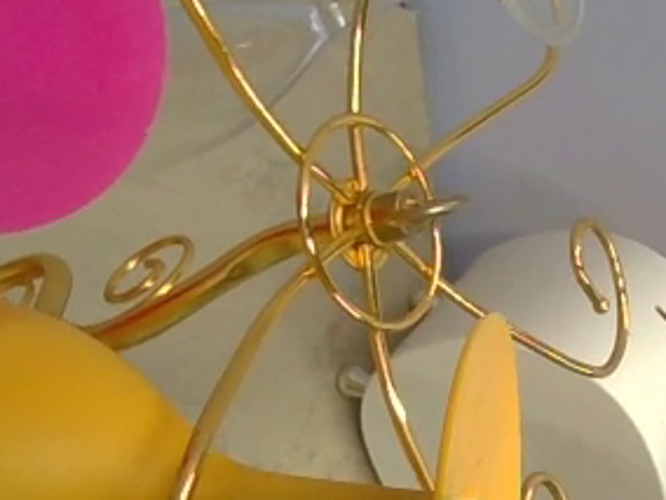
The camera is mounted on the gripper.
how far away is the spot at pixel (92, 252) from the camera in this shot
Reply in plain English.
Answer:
That's 56.8cm.
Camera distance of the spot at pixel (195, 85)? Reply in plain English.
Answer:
It's about 65.5cm away.
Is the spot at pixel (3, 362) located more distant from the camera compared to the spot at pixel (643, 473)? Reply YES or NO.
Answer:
NO
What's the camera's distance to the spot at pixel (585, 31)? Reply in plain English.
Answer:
80.9cm.
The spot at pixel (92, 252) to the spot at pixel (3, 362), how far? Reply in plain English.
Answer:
My estimate is 42.9cm.
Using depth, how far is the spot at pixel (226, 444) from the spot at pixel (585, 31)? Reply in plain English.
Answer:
That's roughly 47.6cm.
